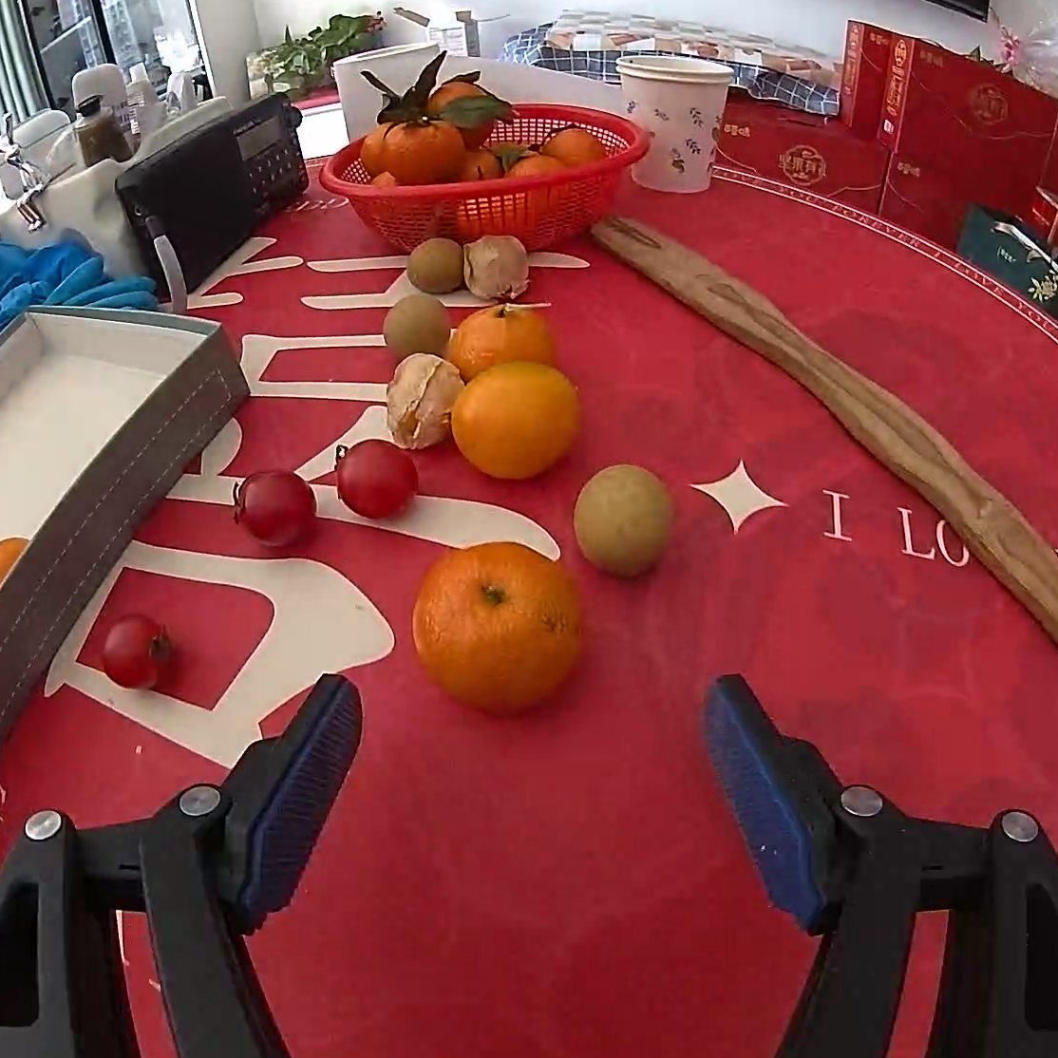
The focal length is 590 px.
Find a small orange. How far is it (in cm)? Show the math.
Position in the image: (506, 331)
Edge pixels: (449, 349), (549, 331)
Span in pixels = √((549 − 449)² + (349 − 331)²) = 102 px
Real span ≈ 3.3 cm
Distance = focal length × real span ÷ span in pixels = 590 × 3.3 ÷ 102 = 19.1 cm
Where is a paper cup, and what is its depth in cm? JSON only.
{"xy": [675, 95], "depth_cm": 25.8}
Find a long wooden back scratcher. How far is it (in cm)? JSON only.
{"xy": [944, 464], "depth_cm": 16.1}
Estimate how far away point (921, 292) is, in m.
0.244
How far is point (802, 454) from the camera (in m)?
0.177
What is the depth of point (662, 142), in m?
0.287
